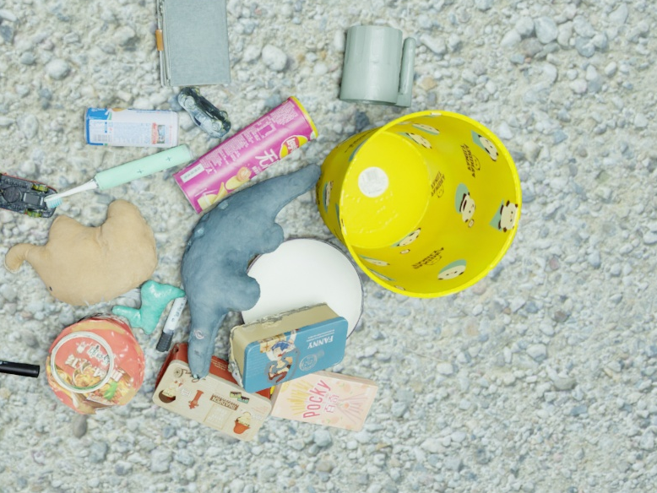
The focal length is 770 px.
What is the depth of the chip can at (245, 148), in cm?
112.5
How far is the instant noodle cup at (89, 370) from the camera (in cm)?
113.3
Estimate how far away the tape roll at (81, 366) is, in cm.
106.9
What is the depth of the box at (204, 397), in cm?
118.0
